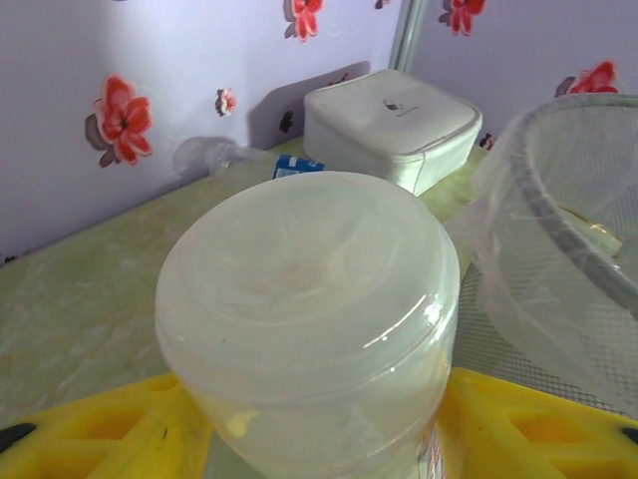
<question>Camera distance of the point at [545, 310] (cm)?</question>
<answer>Approximately 17.5 cm.</answer>
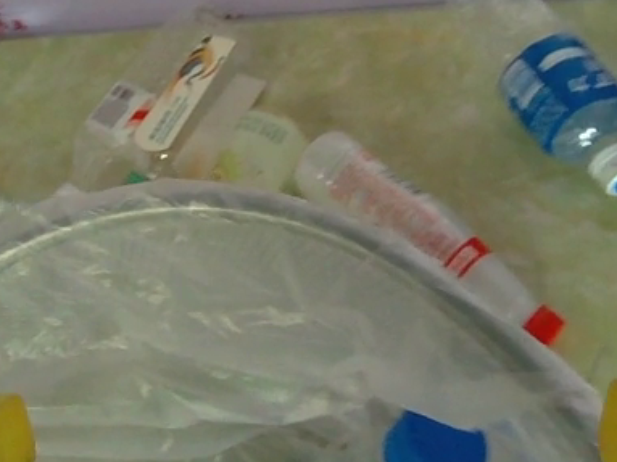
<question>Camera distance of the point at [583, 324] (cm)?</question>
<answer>Approximately 39.7 cm.</answer>
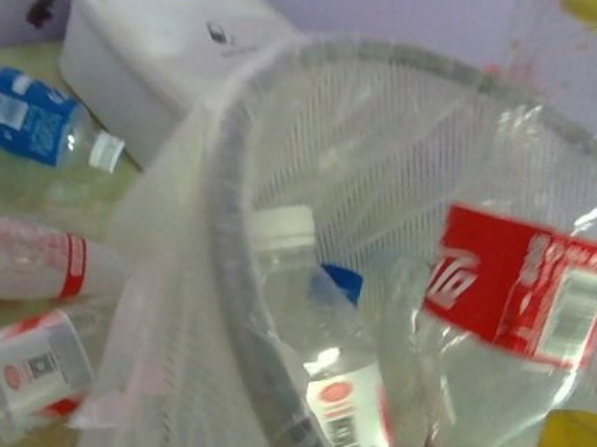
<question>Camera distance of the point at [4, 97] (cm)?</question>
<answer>Approximately 41.5 cm.</answer>
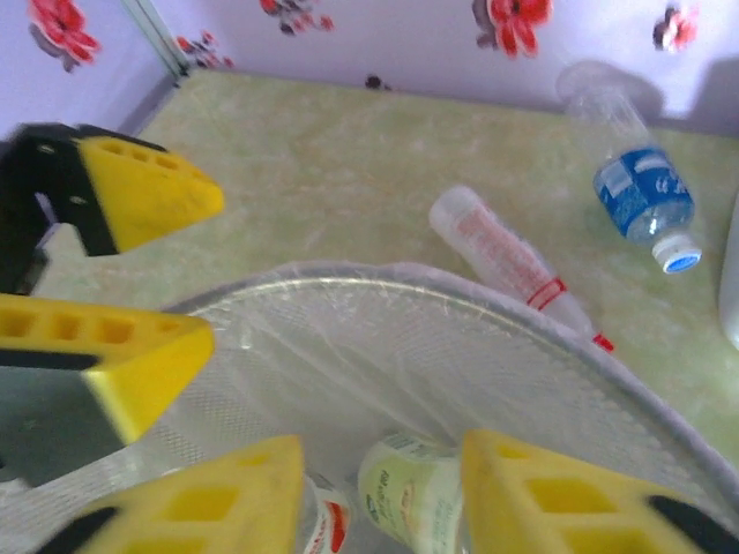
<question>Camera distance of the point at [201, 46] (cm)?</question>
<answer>Approximately 76.4 cm.</answer>
